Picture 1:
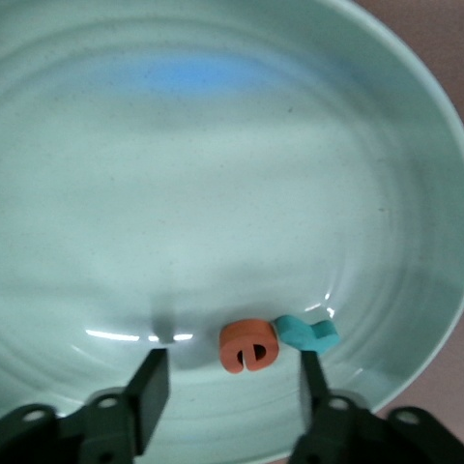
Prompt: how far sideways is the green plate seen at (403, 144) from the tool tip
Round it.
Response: 2 inches right.

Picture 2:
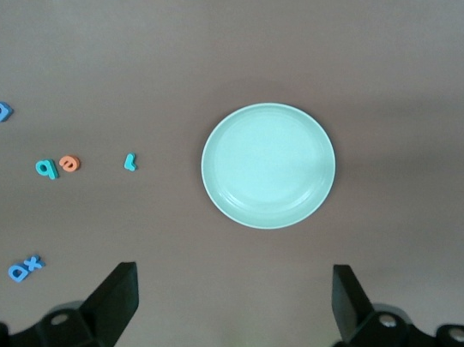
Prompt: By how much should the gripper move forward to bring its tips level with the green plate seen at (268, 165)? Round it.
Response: Around 14 inches.

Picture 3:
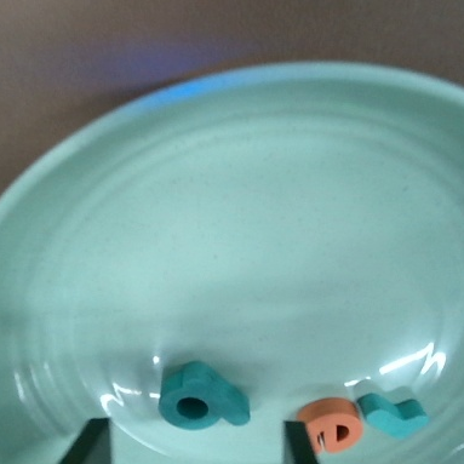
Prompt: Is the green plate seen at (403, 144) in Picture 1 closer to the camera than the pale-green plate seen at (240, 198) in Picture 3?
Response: Yep.

